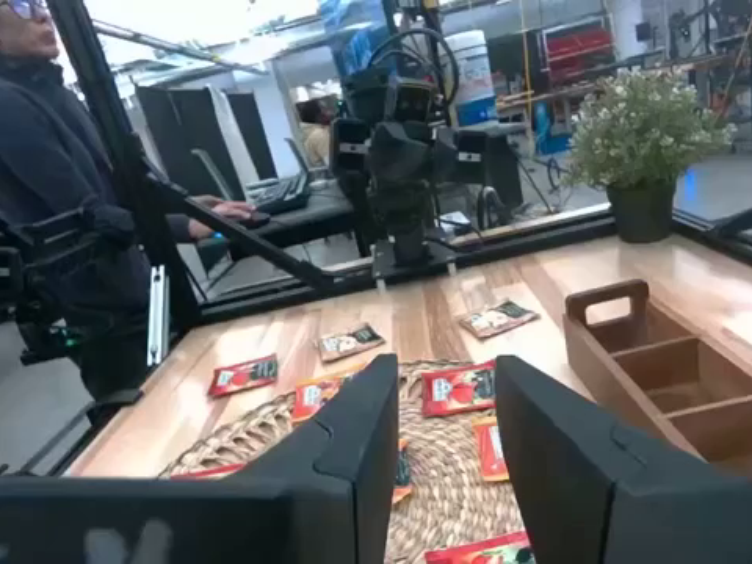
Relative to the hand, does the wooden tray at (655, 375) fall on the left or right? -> I'm going with right.
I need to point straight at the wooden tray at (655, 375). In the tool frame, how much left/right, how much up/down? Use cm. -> Move 17.9 cm right and 14.0 cm down.
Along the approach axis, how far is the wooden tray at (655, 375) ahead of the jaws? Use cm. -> 23.4 cm.
